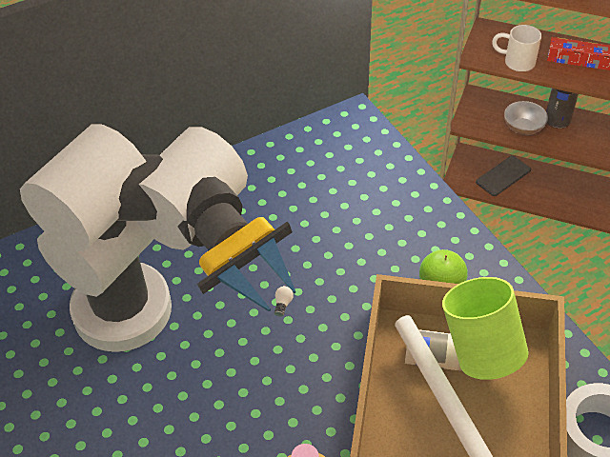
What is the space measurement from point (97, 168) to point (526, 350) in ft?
1.929

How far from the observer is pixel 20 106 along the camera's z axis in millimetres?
1287

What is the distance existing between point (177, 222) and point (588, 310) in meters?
1.384

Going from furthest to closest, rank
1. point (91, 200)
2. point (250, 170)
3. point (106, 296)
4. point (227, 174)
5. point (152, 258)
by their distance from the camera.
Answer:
point (250, 170) → point (152, 258) → point (106, 296) → point (227, 174) → point (91, 200)

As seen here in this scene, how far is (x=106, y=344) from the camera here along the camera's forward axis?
1282 mm

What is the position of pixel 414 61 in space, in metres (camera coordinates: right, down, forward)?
(0.338, -0.517, 2.810)

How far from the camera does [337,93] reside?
1611mm

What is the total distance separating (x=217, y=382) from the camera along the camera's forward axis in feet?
4.148

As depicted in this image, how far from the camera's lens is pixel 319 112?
5.289ft

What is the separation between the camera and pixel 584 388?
46.89 inches

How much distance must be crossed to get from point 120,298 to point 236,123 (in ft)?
1.362

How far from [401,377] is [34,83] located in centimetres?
65.7

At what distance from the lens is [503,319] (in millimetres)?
1123

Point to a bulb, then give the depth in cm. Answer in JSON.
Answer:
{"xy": [282, 300], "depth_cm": 104.0}

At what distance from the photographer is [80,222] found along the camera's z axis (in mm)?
1067

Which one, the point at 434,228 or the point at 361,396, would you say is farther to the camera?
the point at 434,228

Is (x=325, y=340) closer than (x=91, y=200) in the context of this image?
No

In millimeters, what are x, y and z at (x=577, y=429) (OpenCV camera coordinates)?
(346, 256, 1153)
